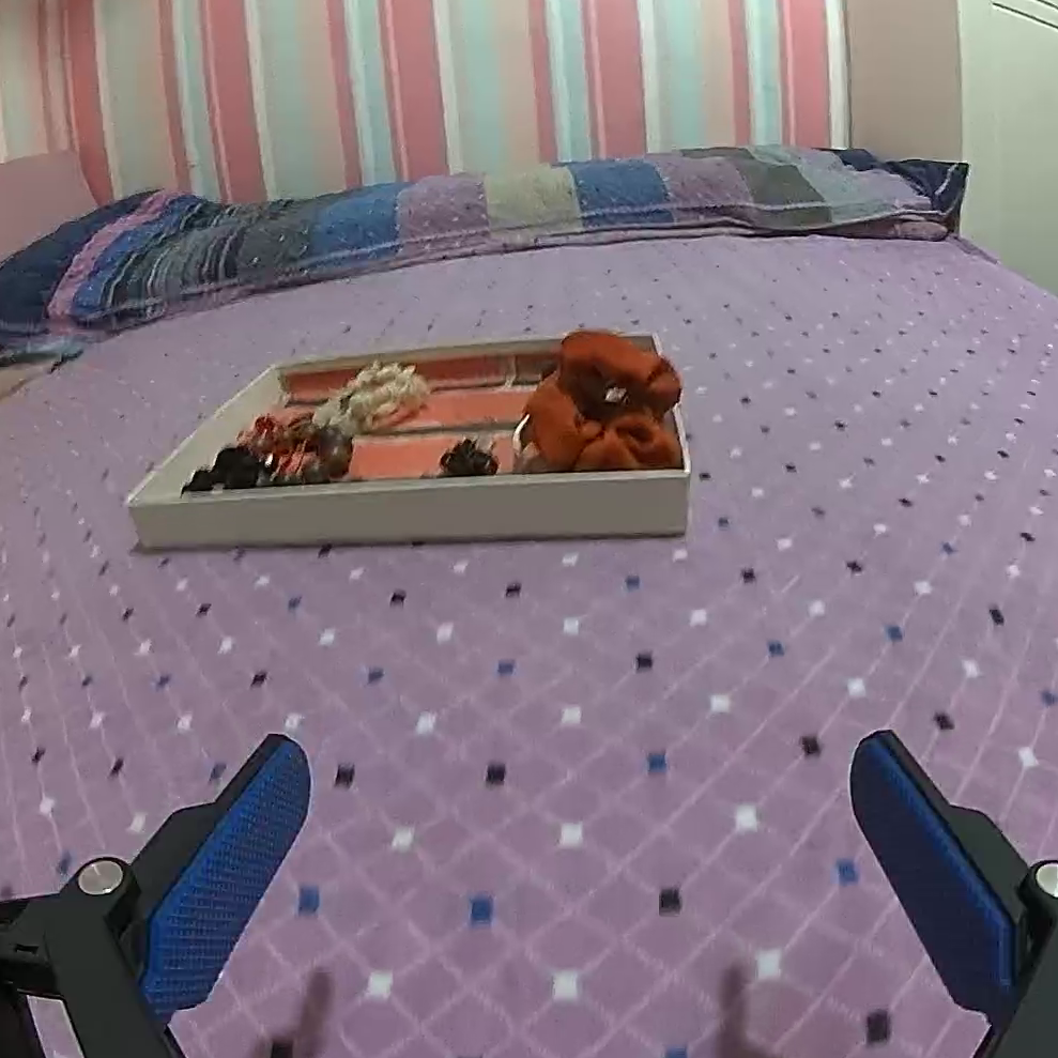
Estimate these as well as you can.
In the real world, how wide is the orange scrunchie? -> 7.7 centimetres
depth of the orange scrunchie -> 32.9 centimetres
